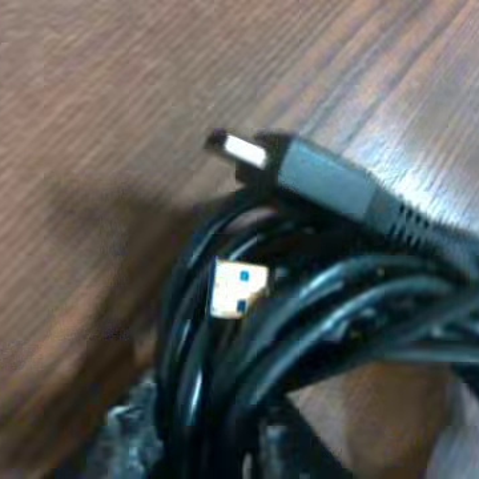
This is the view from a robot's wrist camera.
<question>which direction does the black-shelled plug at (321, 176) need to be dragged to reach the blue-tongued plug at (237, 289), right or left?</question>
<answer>left</answer>
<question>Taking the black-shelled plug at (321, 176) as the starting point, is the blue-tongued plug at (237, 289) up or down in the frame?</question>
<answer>down</answer>
